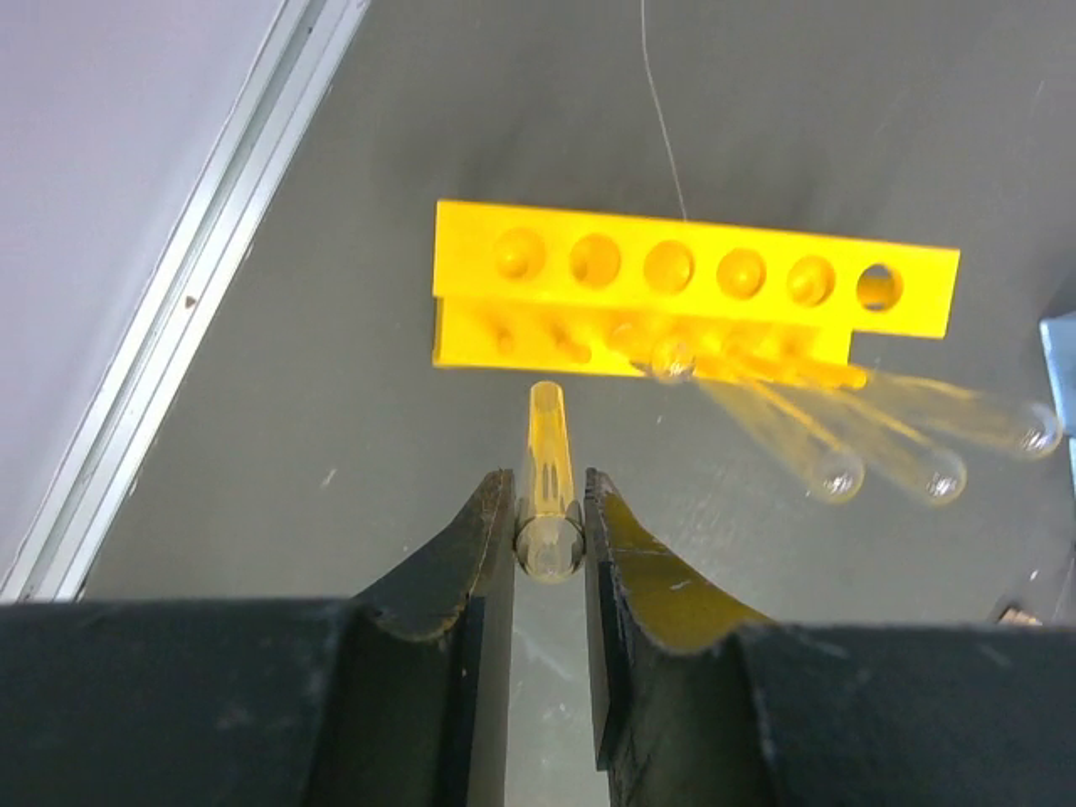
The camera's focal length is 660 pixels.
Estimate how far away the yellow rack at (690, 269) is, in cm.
29.2
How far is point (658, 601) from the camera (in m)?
0.077
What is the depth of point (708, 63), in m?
0.356
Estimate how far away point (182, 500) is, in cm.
36.8
